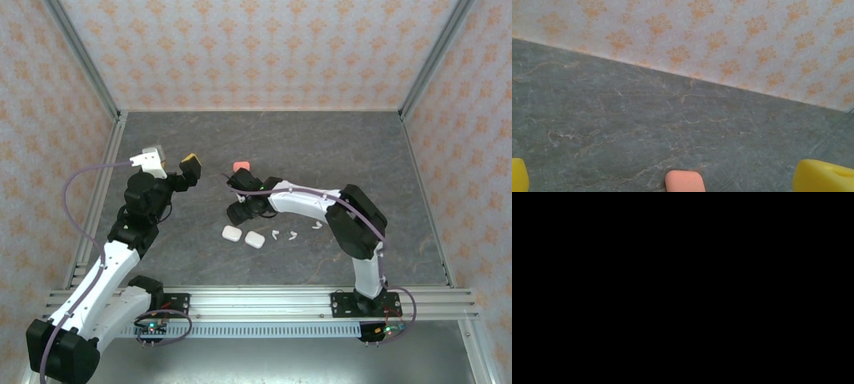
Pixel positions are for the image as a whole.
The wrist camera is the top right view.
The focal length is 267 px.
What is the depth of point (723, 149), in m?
0.494
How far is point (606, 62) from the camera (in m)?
0.574
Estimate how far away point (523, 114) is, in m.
0.404
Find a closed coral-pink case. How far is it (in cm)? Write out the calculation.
Pixel: (685, 185)
Endpoints: (664, 186), (705, 186)
Span in the image = 705 − 664 = 41 px
Actual span ≈ 6.1 cm
Depth = focal length × actual span ÷ span in the image = 267 × 6.1 ÷ 41 = 39.7 cm
